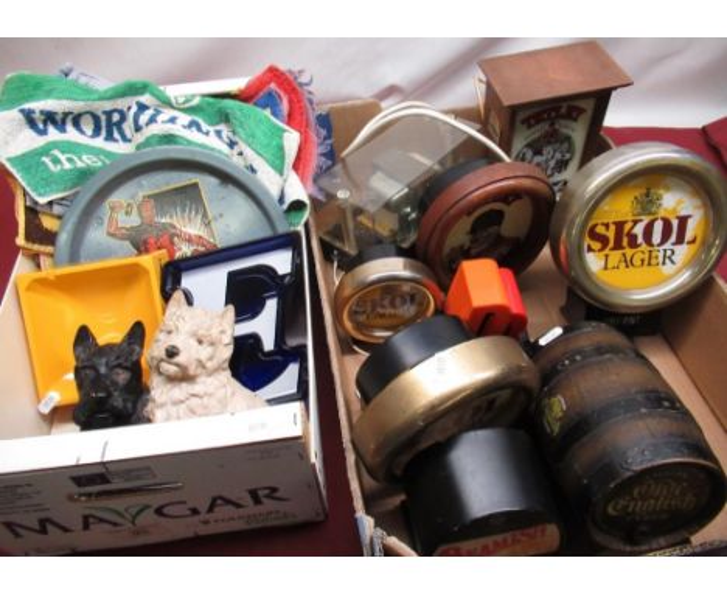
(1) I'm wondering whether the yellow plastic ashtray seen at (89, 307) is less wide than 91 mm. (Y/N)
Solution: N
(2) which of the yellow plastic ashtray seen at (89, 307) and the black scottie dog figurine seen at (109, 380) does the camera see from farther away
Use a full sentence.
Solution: For the yellow plastic ashtray seen at (89, 307) versus the black scottie dog figurine seen at (109, 380), the deeper object is the yellow plastic ashtray.
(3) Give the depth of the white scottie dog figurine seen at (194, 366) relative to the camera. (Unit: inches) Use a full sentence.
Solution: The white scottie dog figurine seen at (194, 366) sits 40.5 in from the camera.
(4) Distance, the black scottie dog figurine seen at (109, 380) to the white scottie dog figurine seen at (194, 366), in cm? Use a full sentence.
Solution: The distance of the black scottie dog figurine seen at (109, 380) from the white scottie dog figurine seen at (194, 366) is about 9.9 cm.
